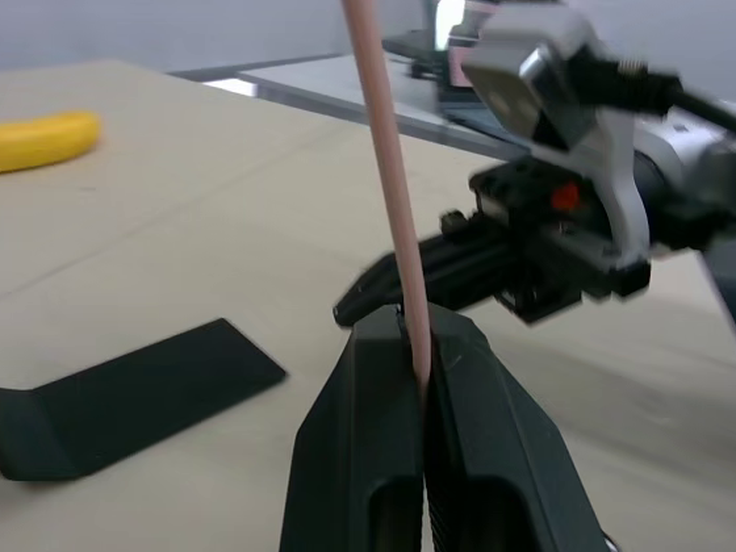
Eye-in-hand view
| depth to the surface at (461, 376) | 0.069 m |
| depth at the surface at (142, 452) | 0.203 m |
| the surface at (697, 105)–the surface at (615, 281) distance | 0.063 m |
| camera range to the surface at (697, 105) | 0.145 m |
